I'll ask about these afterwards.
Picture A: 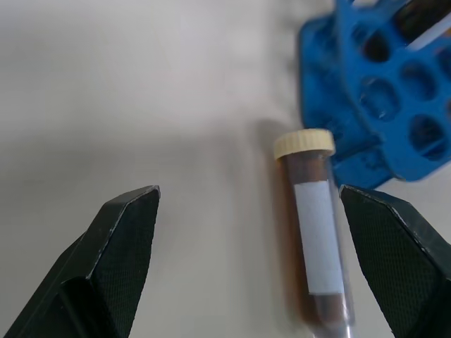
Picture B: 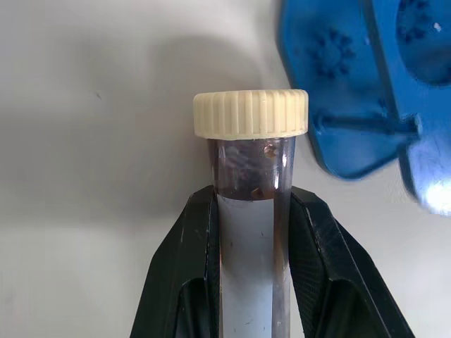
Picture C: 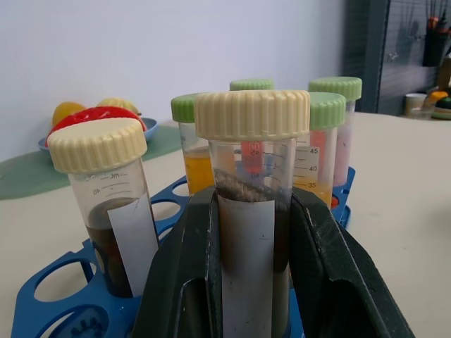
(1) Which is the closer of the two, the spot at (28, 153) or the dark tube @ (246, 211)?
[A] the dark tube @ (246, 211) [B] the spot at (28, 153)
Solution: [A] the dark tube @ (246, 211)
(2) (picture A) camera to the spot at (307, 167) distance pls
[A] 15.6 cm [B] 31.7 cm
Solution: [A] 15.6 cm
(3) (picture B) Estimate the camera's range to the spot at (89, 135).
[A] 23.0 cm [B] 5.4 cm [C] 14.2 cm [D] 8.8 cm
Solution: [D] 8.8 cm
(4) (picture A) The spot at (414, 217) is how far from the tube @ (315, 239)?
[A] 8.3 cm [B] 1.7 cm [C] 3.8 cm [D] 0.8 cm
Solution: [A] 8.3 cm
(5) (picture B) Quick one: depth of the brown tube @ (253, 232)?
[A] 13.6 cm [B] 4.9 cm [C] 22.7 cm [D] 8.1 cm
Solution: [D] 8.1 cm
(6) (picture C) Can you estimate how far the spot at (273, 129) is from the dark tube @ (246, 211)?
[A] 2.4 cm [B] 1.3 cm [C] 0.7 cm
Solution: [A] 2.4 cm
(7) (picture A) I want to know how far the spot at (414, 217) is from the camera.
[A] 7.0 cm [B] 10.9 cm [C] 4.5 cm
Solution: [A] 7.0 cm
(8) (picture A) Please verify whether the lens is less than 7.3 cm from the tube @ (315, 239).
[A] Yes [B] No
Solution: [B] No
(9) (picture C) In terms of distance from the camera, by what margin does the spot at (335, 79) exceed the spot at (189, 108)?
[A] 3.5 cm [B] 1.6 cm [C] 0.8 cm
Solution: [A] 3.5 cm
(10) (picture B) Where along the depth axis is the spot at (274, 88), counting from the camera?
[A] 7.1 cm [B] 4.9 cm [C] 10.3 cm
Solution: [C] 10.3 cm
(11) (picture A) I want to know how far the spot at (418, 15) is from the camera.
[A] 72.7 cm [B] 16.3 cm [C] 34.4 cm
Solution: [B] 16.3 cm
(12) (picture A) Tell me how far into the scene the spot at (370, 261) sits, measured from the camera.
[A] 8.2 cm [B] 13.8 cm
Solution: [A] 8.2 cm
